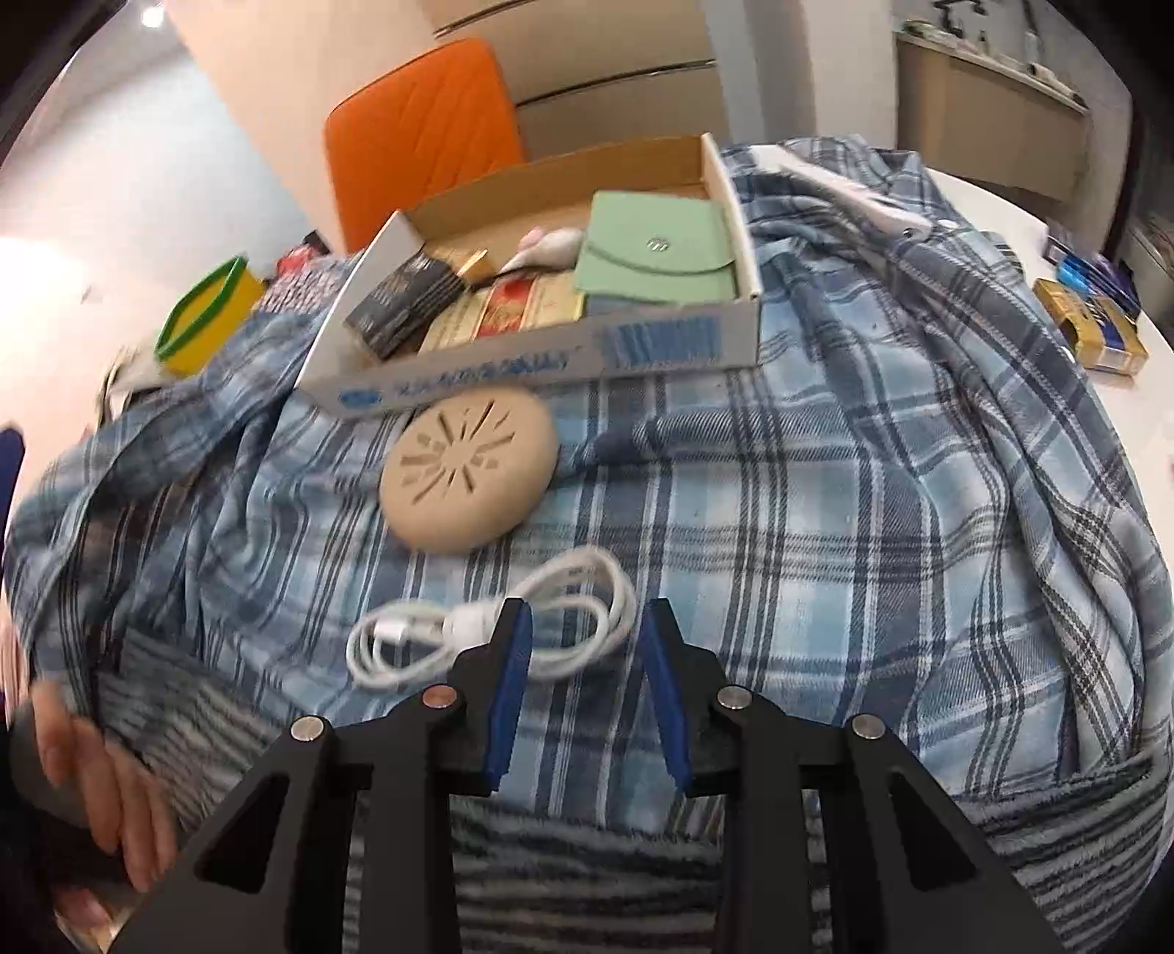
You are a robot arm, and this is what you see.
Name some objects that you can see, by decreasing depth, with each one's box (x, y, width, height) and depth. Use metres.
white cardboard box: [296, 134, 466, 284]; 0.291 m
yellow small box: [419, 271, 164, 82]; 0.205 m
green pouch: [575, 191, 162, 113]; 0.183 m
beige round soap dish: [380, 387, 179, 166]; 0.170 m
white coiled cable: [346, 546, 290, 145]; 0.150 m

